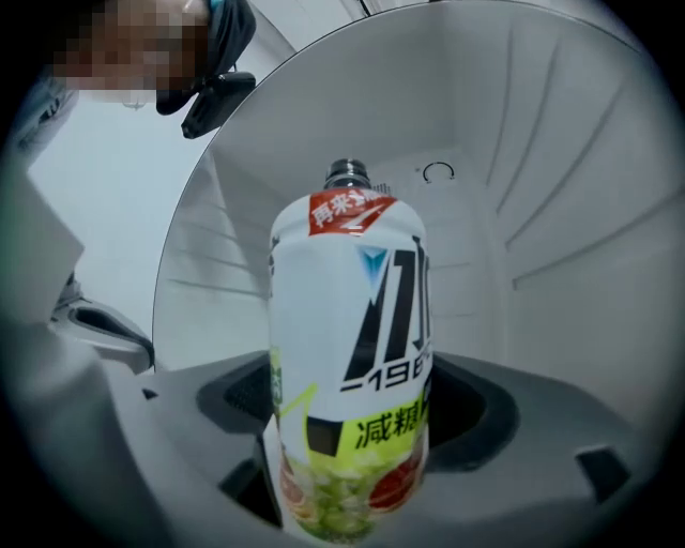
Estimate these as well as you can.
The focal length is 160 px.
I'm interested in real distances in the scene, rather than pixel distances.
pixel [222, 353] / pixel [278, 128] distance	32.9 cm
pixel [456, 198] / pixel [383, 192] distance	11.0 cm
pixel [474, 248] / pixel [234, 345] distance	35.1 cm
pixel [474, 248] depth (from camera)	16.5 cm
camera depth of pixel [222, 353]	18.3 cm
